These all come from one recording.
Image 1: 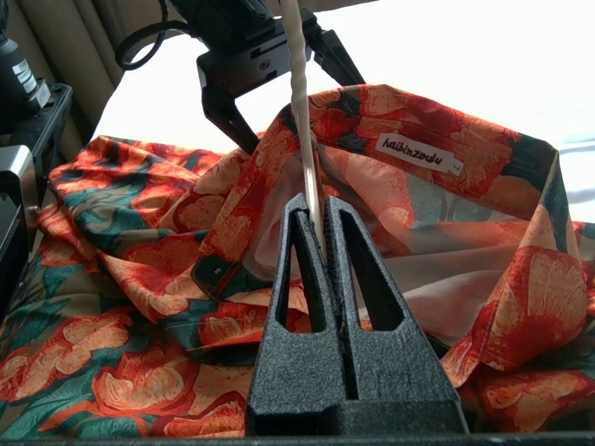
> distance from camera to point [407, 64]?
572 mm
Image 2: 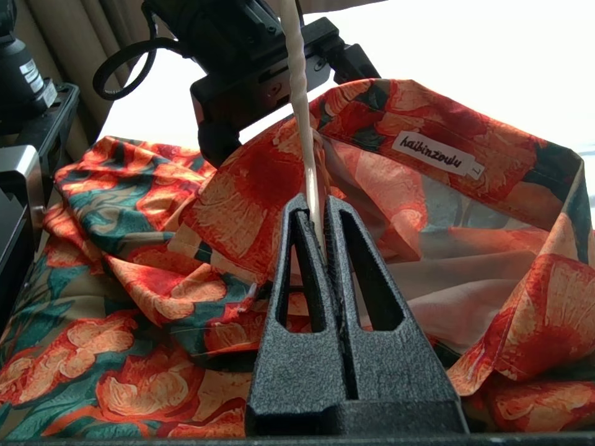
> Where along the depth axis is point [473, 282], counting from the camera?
238 mm
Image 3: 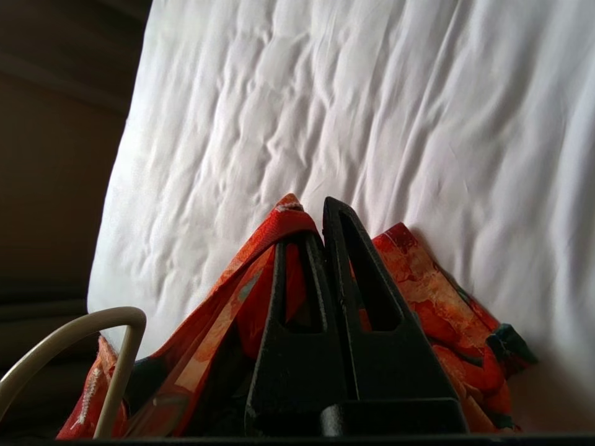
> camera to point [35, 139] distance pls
1313 mm
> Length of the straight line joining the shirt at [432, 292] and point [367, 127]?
170 mm
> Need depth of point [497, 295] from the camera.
298 mm
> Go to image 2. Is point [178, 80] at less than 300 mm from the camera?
no
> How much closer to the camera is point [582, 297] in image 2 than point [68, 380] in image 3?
1301 mm
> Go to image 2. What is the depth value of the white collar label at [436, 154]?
236 mm
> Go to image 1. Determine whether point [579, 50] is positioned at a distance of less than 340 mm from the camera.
no
